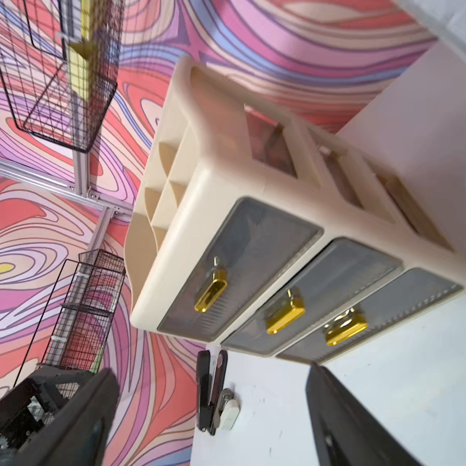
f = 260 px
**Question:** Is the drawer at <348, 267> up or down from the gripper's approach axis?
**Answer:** down

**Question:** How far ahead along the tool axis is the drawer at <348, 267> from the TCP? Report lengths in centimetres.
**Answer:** 10.8cm

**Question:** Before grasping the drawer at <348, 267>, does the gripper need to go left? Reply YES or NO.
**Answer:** NO

